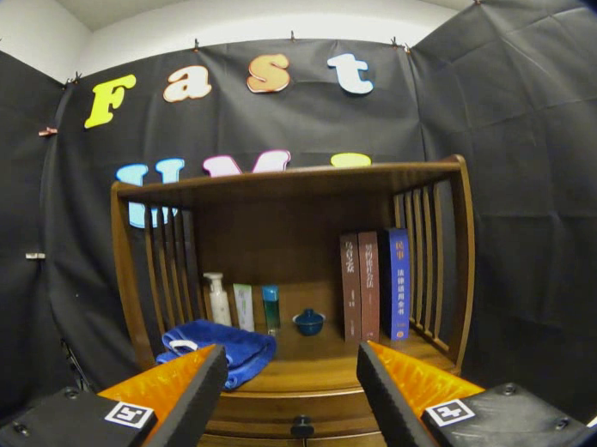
In this image, which is closer: the spot at [51, 242] or the spot at [357, 341]?
=> spot at [357, 341]
Could you check which is nearer to the camera, the spot at [142, 100] or the spot at [333, 204]?
=> spot at [333, 204]
How far from the spot at [357, 341] is the spot at [333, 204] (meters)? Number only.
=> 0.392
Okay, the spot at [75, 313] versus the spot at [438, 245]: which one's closer to the camera?
=> spot at [438, 245]
Does the spot at [202, 165] fall at a range of less than 0.7 m from the camera?
=> no
Find the distance between the spot at [202, 165] and the spot at [51, 242]. (in meters) Number only.
=> 0.880
How far are the spot at [142, 100] and the spot at [75, 313] from each other (meters)? Number only.
=> 1.230
